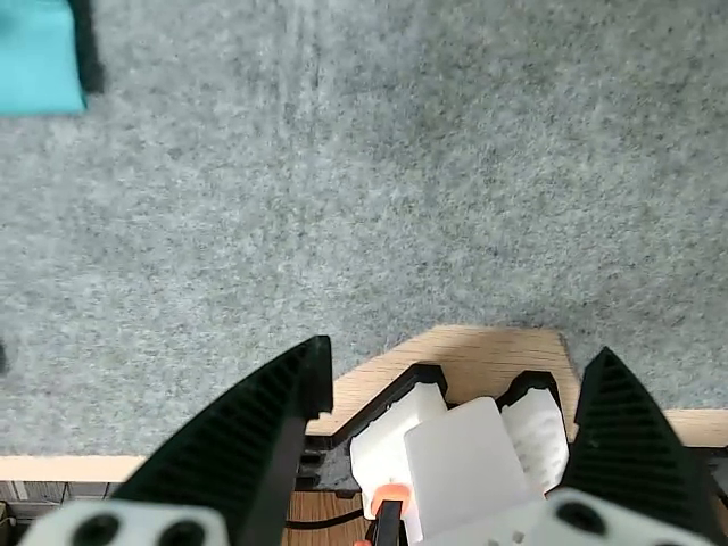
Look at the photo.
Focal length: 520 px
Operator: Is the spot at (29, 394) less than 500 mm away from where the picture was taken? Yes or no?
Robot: yes
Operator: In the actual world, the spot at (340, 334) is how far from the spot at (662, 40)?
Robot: 156 mm
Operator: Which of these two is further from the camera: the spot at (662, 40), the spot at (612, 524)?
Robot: the spot at (662, 40)
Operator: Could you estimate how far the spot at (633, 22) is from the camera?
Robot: 163 mm
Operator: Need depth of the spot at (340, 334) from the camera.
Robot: 221 mm
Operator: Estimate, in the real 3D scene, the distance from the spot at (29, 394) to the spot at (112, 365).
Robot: 41 mm
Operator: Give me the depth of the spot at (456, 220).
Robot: 195 mm
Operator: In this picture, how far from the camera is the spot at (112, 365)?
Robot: 218 mm
